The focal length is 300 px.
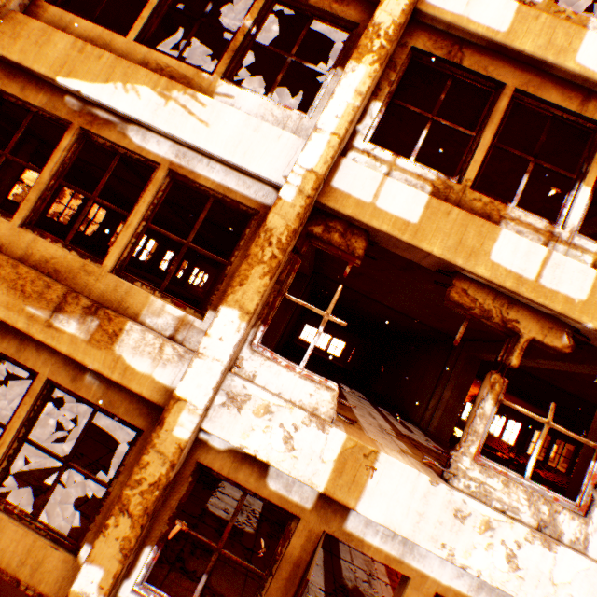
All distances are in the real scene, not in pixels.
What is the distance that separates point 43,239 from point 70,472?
156 inches

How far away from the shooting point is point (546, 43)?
12.8 feet

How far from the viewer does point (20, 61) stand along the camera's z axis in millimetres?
4035

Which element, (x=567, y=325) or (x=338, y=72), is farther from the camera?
(x=338, y=72)

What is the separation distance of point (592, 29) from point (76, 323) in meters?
7.76

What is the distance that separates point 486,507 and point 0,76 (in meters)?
8.23

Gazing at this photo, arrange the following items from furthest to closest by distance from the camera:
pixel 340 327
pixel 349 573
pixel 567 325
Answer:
pixel 340 327, pixel 349 573, pixel 567 325

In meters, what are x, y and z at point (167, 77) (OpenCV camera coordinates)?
(-1.80, -3.03, 4.10)

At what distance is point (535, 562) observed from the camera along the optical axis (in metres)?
3.16

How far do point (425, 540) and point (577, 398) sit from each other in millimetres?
8138

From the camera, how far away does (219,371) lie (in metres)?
3.30

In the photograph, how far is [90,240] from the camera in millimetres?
13594

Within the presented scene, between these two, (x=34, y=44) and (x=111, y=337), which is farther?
(x=34, y=44)

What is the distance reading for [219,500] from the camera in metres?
6.22

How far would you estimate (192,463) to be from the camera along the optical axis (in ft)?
11.4

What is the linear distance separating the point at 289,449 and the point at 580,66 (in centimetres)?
602

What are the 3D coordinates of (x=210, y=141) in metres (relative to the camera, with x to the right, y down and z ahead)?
(-1.13, -2.02, 3.83)

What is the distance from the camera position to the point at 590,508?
3.33 m

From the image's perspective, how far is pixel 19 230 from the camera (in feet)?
12.7

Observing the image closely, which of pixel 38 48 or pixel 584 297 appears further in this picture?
pixel 38 48

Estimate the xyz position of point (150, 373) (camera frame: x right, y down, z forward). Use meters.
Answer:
(-1.72, 0.87, 3.47)

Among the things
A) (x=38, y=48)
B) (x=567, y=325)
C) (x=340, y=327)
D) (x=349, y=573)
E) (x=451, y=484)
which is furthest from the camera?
(x=340, y=327)

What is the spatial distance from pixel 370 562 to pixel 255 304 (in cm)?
701
